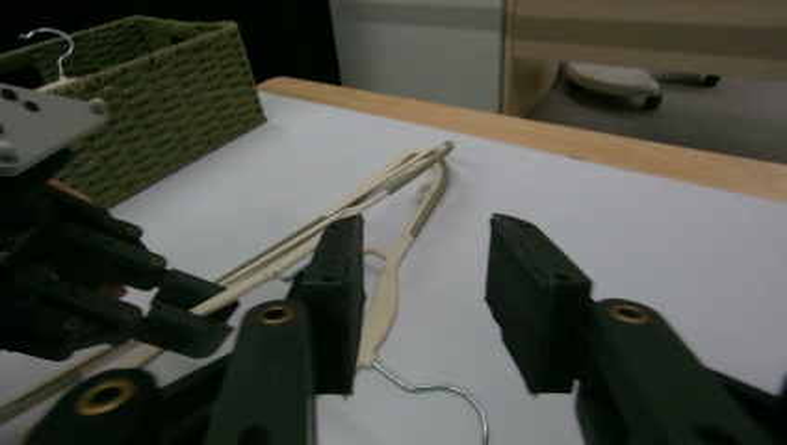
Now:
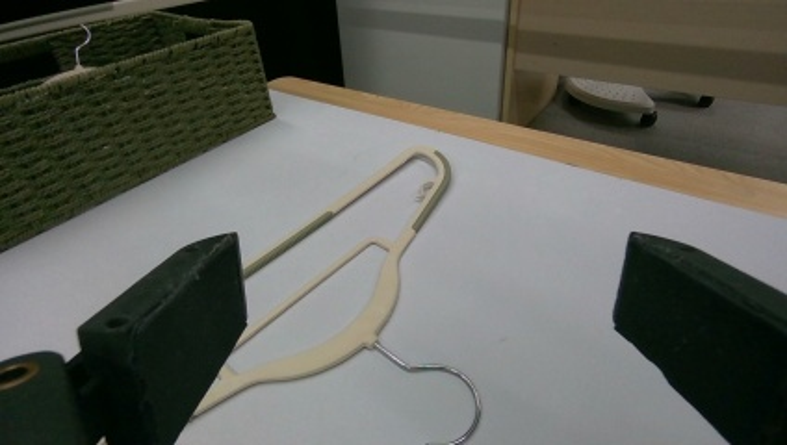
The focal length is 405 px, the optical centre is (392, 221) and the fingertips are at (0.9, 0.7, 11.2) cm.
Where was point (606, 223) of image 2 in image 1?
[613, 220]
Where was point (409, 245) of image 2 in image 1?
[407, 252]
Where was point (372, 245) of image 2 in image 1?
[368, 254]
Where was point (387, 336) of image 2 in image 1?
[385, 354]
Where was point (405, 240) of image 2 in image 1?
[403, 247]
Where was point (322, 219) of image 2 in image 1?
[315, 228]
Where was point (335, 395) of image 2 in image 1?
[332, 422]
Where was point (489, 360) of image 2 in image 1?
[495, 377]
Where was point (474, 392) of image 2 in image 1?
[481, 413]
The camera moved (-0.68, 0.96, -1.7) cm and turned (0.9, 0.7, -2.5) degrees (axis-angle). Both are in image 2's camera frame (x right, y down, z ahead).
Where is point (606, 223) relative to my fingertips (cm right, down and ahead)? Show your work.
Same point in image 1: (613, 220)
Lens distortion: small
Without the rotation = (613, 220) rotated by (-0.9, -0.7, 2.5) degrees = (606, 236)
Shift in y = 236 - 223 = 13 px
Pixels from centre = 236 - 221 = 15 px
Depth = (focal length × move down - pixels from centre × move ahead) / shift = (405 × 0.96 - 15 × (-1.7)) / 13 = (388.8 - (-25.5)) / 13 = 414.3 / 13 = 31.9 cm
Right of the camera = (x - centre x) × depth / focal length = (606 - 392) × 31.9 / 405 = 16.9 cm
Down from the camera = (y - centre y) × depth / focal length = (223 - 221) × 31.9 / 405 = 0.2 cm
From the fingertips = (right, down, depth) - fingertips = (16.9, 0.2, 31.9) - (0.9, 0.7, 11.2) = (16.0, -0.5, 20.7) cm
Would closing now pinch that exact spot? no
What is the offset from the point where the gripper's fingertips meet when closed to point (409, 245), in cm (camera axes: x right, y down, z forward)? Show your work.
Same point in image 1: (407, 252)
Lens distortion: small
Without the rotation = (407, 252) rotated by (-0.9, -0.7, 2.5) degrees = (401, 259)
Shift in y = 259 - 245 = 14 px
Pixels from centre = 259 - 221 = 38 px
Depth = (focal length × move down - pixels from centre × move ahead) / shift = (405 × 0.96 - 38 × (-1.7)) / 14 = (388.8 - (-64.6)) / 14 = 453.4 / 14 = 32.4 cm
Right of the camera = (x - centre x) × depth / focal length = (409 - 392) × 32.4 / 405 = 1.4 cm
Down from the camera = (y - centre y) × depth / focal length = (245 - 221) × 32.4 / 405 = 1.9 cm
From the fingertips = (right, down, depth) - fingertips = (1.4, 1.9, 32.4) - (0.9, 0.7, 11.2) = (0.5, 1.2, 21.2) cm
Would closing now pinch that exact spot? no
